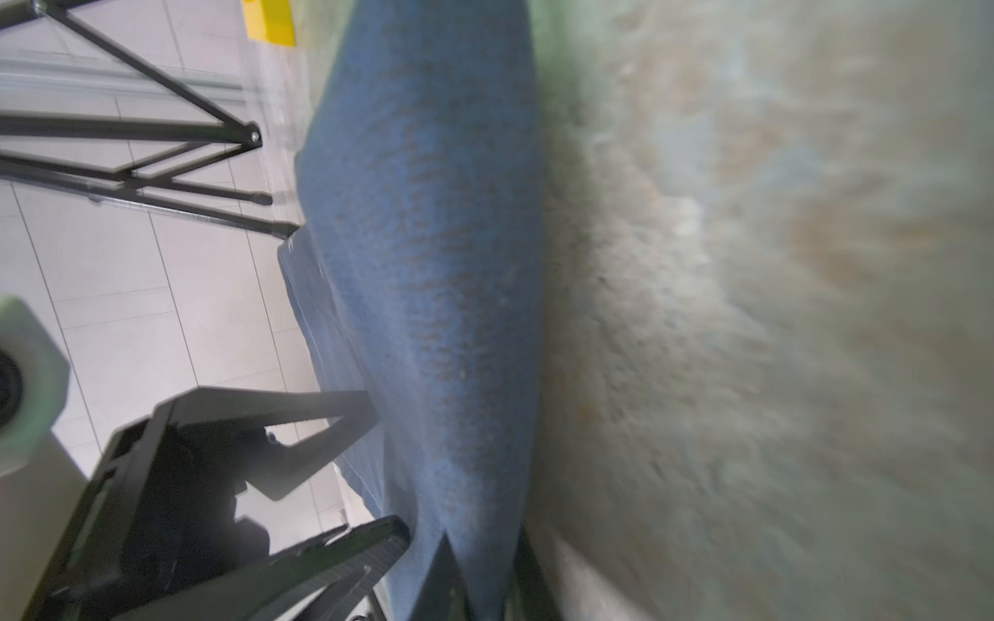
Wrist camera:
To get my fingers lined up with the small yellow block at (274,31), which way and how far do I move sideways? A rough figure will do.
Close to 13 cm to the left.
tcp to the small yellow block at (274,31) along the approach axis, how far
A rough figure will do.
21 cm in the pointing direction.
